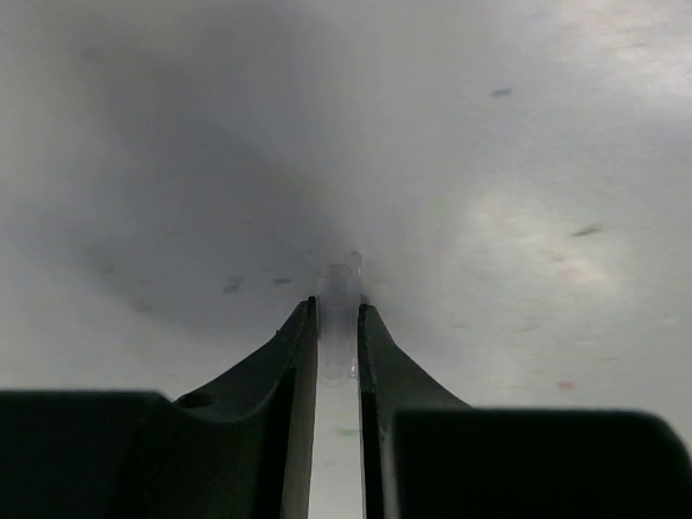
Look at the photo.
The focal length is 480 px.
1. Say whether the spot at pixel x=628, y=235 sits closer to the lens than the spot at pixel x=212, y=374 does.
yes
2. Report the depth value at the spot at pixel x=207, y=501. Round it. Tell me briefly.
The depth of the spot at pixel x=207, y=501 is 0.05 metres.
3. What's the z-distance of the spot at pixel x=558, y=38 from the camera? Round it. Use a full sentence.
Measured from the camera, the spot at pixel x=558, y=38 is 0.12 metres away.
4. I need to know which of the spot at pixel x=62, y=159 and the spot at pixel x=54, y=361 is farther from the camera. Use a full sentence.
In terms of distance to the camera, between the spot at pixel x=62, y=159 and the spot at pixel x=54, y=361 the larger belongs to the spot at pixel x=54, y=361.
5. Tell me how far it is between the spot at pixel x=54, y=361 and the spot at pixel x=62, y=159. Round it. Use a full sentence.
From the spot at pixel x=54, y=361 to the spot at pixel x=62, y=159 it is 0.08 metres.
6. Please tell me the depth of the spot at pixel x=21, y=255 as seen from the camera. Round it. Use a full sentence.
Measured from the camera, the spot at pixel x=21, y=255 is 0.15 metres away.
